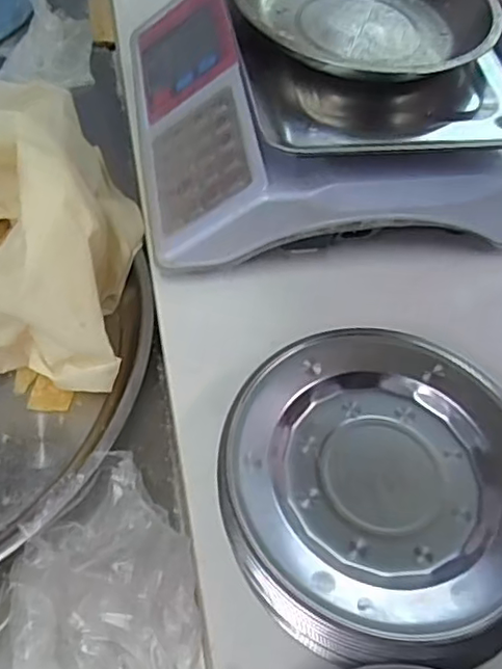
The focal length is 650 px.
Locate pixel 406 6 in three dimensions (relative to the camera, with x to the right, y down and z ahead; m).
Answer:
(0.140, -0.295, 0.585)

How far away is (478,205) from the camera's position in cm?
52.0

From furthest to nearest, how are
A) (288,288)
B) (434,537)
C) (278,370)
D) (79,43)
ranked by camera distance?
1. (79,43)
2. (288,288)
3. (278,370)
4. (434,537)

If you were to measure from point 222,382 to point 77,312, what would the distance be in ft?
0.42

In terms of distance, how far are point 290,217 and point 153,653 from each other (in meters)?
0.33

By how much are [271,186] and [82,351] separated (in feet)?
0.67

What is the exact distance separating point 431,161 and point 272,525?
288 mm

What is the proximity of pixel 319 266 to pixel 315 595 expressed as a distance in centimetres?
27.8

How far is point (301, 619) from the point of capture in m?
0.37

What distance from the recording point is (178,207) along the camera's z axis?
51.4 cm

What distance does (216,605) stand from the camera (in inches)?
15.56

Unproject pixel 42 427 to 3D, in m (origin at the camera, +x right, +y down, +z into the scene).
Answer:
(-0.180, 0.080, 0.551)

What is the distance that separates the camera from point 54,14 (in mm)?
861

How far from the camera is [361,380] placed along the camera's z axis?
18.26 inches

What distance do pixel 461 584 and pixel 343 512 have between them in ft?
0.25

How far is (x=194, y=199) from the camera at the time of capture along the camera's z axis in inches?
20.00

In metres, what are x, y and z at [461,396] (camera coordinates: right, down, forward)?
(0.147, 0.043, 0.459)

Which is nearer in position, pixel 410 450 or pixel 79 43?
pixel 410 450

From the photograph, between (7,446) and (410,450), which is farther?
(7,446)

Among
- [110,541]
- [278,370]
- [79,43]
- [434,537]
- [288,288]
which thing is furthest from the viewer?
[79,43]

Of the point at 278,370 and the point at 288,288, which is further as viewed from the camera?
the point at 288,288

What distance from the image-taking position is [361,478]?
1.402 feet

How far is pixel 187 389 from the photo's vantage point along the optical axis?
48.4cm
